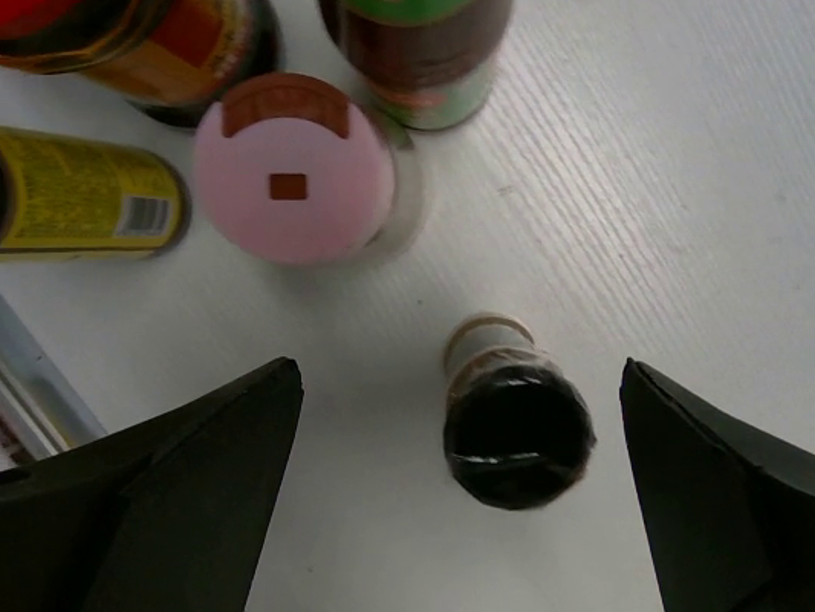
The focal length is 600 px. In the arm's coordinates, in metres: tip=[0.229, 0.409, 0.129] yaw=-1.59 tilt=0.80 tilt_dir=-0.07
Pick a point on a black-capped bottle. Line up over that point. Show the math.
Black-capped bottle: pixel (514, 427)
Going straight down, the gripper lands at: (456, 321)
Gap right in the picture ≈ 0.014 m
Gap up in the picture ≈ -0.016 m
Picture right, in the arm's axes = (cos(yaw), sin(yaw)) = (cos(-1.59), sin(-1.59)) = (-0.019, -1.000)
Picture up, in the arm's axes = (-sin(yaw), cos(yaw)) = (1.000, -0.019)
Move = gap right * picture right + gap up * picture up = 0.014 * (-0.019, -1.000) + (-0.016) * (1.000, -0.019) = (-0.016, -0.014) m
New position = tip + move = (0.229, 0.409) + (-0.016, -0.014) = (0.213, 0.395) m
Length of the move = sqrt((-0.016)^2 + (-0.014)^2) = 0.021 m
Lined up to begin with (within 0.02 m)? 0.021 >= 0.02, so no
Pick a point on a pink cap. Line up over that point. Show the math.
Pink cap: pixel (294, 190)
Going straight down, the gripper lands at: (456, 321)
Gap right in the picture ≈ -0.041 m
Gap up in the picture ≈ 0.044 m
Picture right, in the arm's axes = (cos(yaw), sin(yaw)) = (cos(-1.59), sin(-1.59)) = (-0.019, -1.000)
Picture up, in the arm's axes = (-sin(yaw), cos(yaw)) = (1.000, -0.019)
Move = gap right * picture right + gap up * picture up = -0.041 * (-0.019, -1.000) + 0.044 * (1.000, -0.019) = (0.045, 0.040) m
New position = tip + move = (0.229, 0.409) + (0.045, 0.040) = (0.274, 0.449) m
Length of the move = sqrt(0.045^2 + 0.040^2) = 0.060 m
Lined up to begin with (within 0.02 m)? 0.060 >= 0.02, so no
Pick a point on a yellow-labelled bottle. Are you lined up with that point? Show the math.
Yellow-labelled bottle: pixel (81, 198)
Going straight down, the gripper lands at: (456, 321)
Gap right in the picture ≈ -0.112 m
Gap up in the picture ≈ 0.045 m
Picture right, in the arm's axes = (cos(yaw), sin(yaw)) = (cos(-1.59), sin(-1.59)) = (-0.019, -1.000)
Picture up, in the arm's axes = (-sin(yaw), cos(yaw)) = (1.000, -0.019)
Move = gap right * picture right + gap up * picture up = -0.112 * (-0.019, -1.000) + 0.045 * (1.000, -0.019) = (0.047, 0.111) m
New position = tip + move = (0.229, 0.409) + (0.047, 0.111) = (0.276, 0.520) m
Length of the move = sqrt(0.047^2 + 0.111^2) = 0.121 m
Lined up (within 0.02 m)? 0.121 >= 0.02, so no
